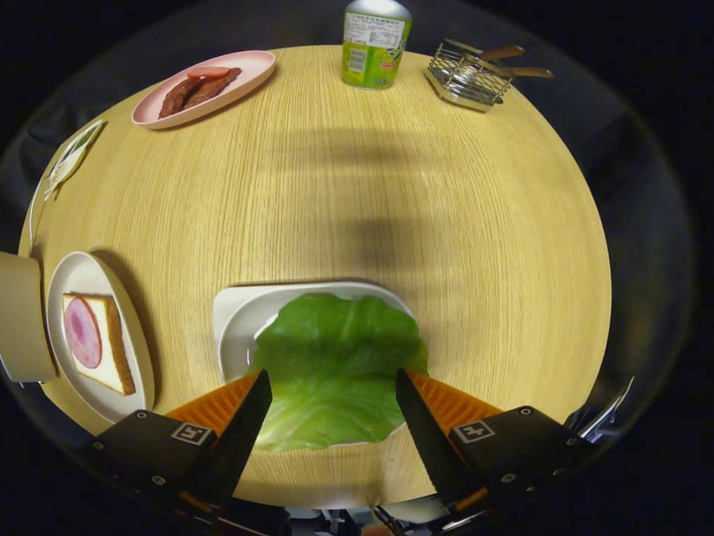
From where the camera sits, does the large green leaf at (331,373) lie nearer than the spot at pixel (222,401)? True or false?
false

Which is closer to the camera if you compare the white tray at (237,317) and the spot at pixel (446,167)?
the white tray at (237,317)

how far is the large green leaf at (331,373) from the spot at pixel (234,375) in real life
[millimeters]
80 millimeters

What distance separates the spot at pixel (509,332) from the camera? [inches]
7.2 inches

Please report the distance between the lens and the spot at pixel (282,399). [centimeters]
13.4 centimeters

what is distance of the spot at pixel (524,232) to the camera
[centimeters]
19.9 centimeters

